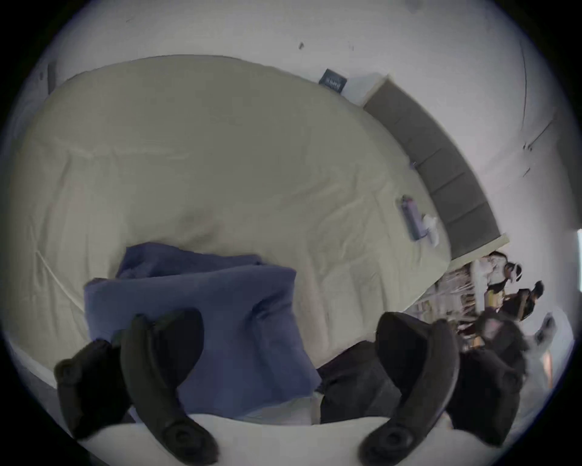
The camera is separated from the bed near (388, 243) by 0.411 meters.
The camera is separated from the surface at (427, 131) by 0.611 meters.
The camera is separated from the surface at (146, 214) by 0.162 meters.
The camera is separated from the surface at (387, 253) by 0.393 meters.
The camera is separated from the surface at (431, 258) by 0.506 meters.
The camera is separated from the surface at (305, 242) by 0.271 meters.
